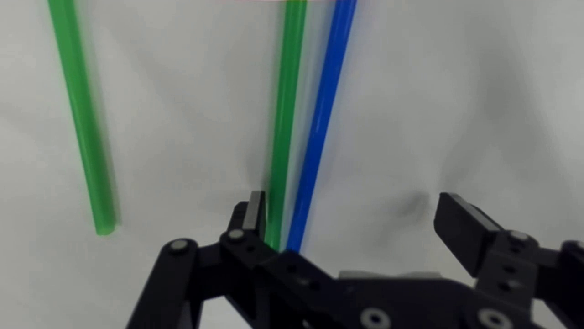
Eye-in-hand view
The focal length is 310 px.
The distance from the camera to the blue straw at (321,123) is 14.0 centimetres.
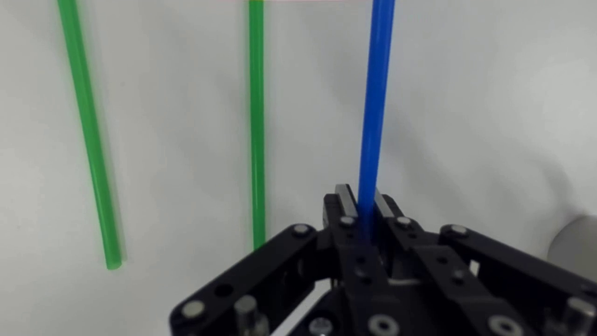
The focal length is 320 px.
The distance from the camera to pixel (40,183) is 19.1 centimetres.
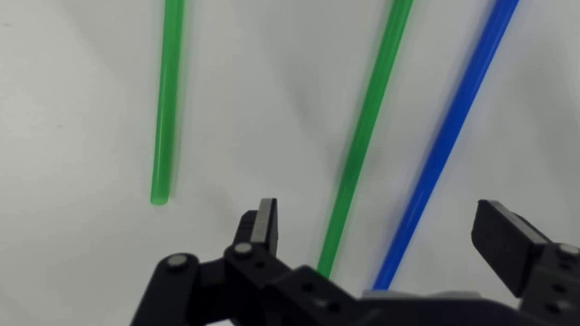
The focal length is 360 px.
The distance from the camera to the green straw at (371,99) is 16.9 centimetres.
